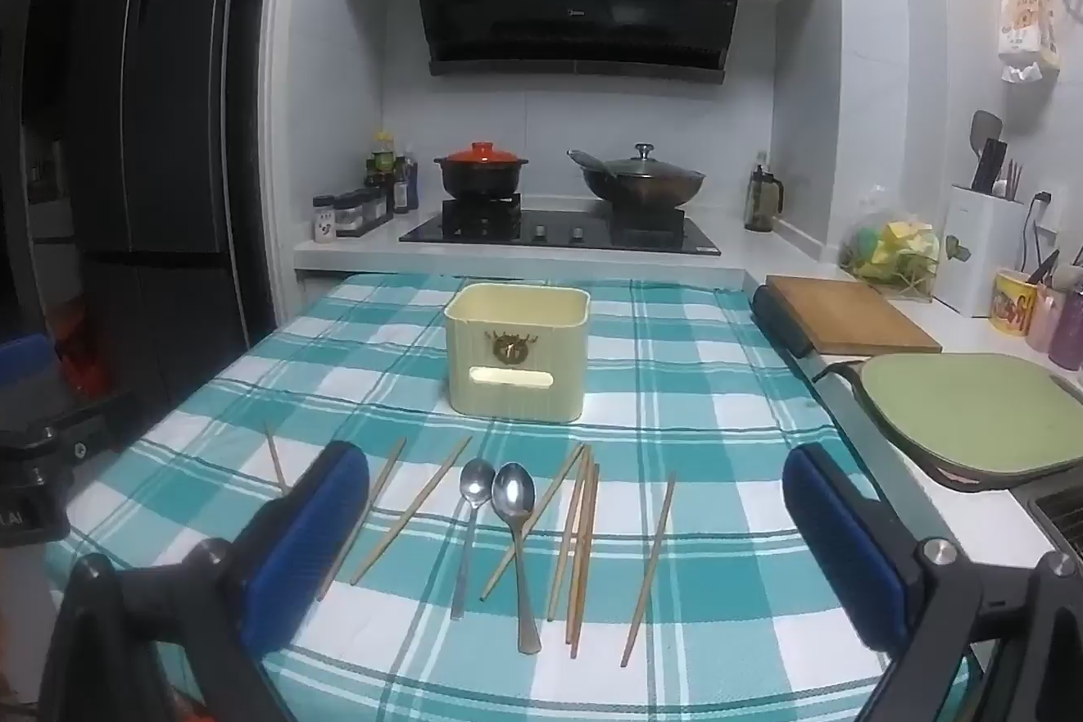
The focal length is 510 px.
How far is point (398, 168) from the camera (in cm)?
144.4
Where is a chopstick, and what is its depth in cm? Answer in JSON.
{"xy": [456, 451], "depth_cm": 51.1}
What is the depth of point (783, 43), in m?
1.29
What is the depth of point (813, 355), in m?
0.64
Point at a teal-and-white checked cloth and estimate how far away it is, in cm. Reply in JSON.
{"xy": [747, 673], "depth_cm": 26.2}
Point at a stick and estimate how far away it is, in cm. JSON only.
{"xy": [574, 454], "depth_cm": 51.8}
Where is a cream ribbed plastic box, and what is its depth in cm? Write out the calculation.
Location: (515, 343)
Endpoints: (447, 348), (586, 356)
Apparent span = √((586 - 447)² + (356 - 348)²) = 139 px
True span ≈ 15.7 cm
Distance from the camera = focal length × true span / apparent span = 510 × 15.7 / 139 = 57.6 cm
